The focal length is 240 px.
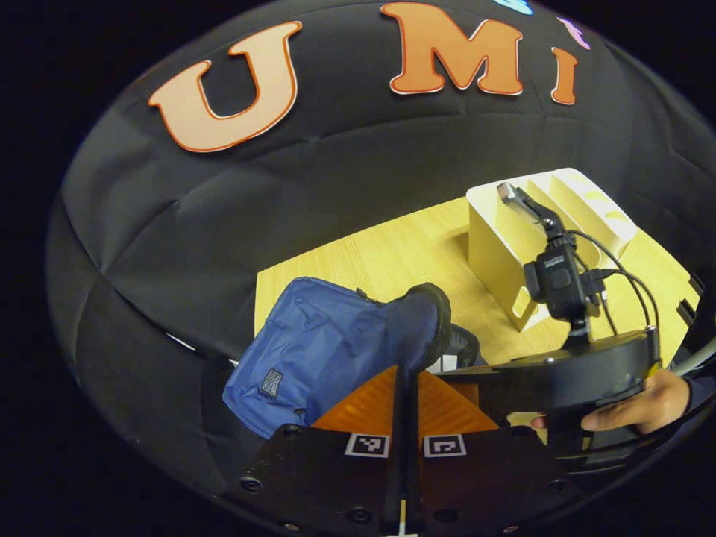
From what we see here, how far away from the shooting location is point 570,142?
496 mm

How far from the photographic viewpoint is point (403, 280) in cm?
52.6

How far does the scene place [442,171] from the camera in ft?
1.848

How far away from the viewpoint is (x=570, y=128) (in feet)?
1.432

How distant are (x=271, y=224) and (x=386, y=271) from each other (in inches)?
12.61

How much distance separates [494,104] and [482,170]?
243 mm

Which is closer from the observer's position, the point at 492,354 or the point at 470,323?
the point at 492,354

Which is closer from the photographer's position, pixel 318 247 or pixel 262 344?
pixel 262 344

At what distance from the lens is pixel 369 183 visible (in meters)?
0.549

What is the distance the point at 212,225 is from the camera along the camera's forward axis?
0.505 m

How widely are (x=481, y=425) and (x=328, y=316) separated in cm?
33.3

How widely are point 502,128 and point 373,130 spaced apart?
36.9cm

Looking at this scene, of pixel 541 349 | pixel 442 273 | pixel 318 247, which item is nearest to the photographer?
pixel 541 349

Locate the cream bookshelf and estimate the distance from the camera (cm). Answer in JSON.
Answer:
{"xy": [520, 246], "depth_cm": 38.9}

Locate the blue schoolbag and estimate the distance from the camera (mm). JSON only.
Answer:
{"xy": [312, 350], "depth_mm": 350}

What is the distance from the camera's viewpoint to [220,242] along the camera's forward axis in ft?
1.796

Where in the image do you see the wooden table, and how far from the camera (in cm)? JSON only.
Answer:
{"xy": [401, 253], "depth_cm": 58.4}

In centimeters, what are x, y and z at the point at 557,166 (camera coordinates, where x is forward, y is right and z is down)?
(60.7, 75.1, -47.4)

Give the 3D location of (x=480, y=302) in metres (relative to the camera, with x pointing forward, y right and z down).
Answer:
(0.423, 0.241, 0.077)

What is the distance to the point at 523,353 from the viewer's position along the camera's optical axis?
1.039 feet
